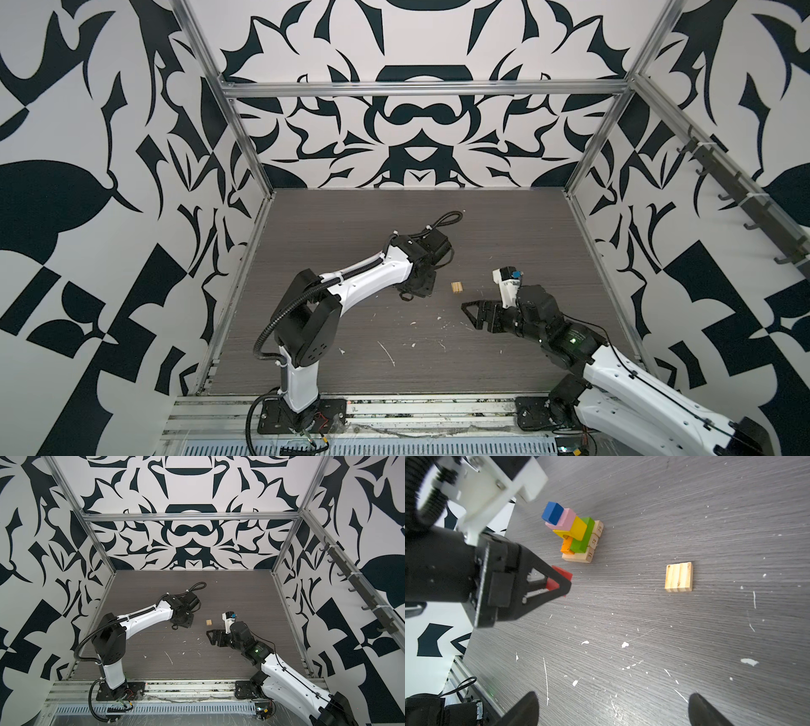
1. Along the approach axis, how far is the green block @ 581,546 ahead of the jaws, in cm? Leave out the unit.
25.4
2. What is the forward (approach-axis) distance from the jaw tips to the blue block @ 551,512, in cm? Leave out the unit.
23.6
3. In image terms, is the green block @ 581,546 left of the end effector? Write 1 for yes and 0 for no.
1
4. How far is the blue block @ 551,512 displaced vertically from the end effector's aim, in the end effector frame, in cm?
up: 8.1
5. You're trying to reach the blue block @ 551,512. Move left or right?
left
